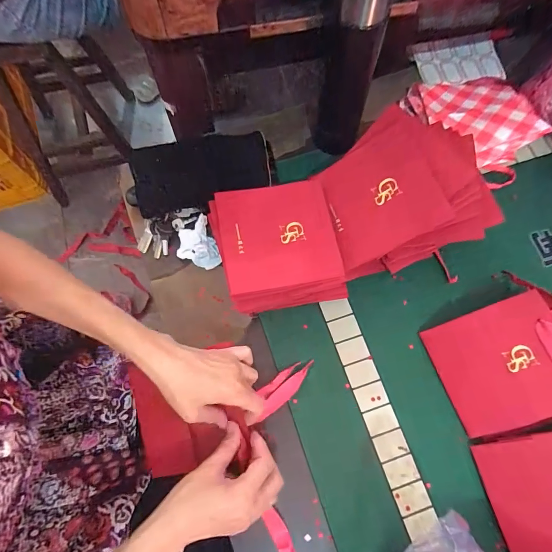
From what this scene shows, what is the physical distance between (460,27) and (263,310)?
1.553ft

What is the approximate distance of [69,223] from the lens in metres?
1.058

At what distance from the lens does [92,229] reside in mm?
1077

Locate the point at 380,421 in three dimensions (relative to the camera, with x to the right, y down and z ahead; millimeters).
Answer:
(130, 185, 409)

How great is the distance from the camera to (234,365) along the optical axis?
1.170ft

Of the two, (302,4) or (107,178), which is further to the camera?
(107,178)

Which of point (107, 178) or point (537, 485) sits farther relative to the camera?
point (107, 178)

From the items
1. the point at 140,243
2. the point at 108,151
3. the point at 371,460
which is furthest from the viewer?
the point at 108,151

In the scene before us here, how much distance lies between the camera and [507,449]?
0.380 m

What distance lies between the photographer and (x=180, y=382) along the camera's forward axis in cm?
33.0

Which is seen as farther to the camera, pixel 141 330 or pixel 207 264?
pixel 207 264

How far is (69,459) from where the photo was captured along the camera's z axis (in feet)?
1.230

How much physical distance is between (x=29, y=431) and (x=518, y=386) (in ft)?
1.733

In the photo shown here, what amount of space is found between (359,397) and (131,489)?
1.092 feet

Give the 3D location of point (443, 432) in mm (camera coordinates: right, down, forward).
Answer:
(210, 200, 410)

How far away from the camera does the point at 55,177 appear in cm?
98.9

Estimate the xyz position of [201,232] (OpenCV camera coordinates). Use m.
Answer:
(-0.105, -0.056, 0.480)

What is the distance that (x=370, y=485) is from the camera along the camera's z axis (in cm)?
37.6

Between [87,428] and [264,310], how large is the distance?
0.266 m

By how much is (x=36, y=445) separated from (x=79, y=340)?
166 millimetres

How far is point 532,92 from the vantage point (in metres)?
0.523

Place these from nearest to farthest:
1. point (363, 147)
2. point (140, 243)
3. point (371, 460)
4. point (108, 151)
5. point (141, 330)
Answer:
point (141, 330) < point (371, 460) < point (363, 147) < point (140, 243) < point (108, 151)

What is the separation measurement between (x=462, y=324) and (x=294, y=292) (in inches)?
8.44
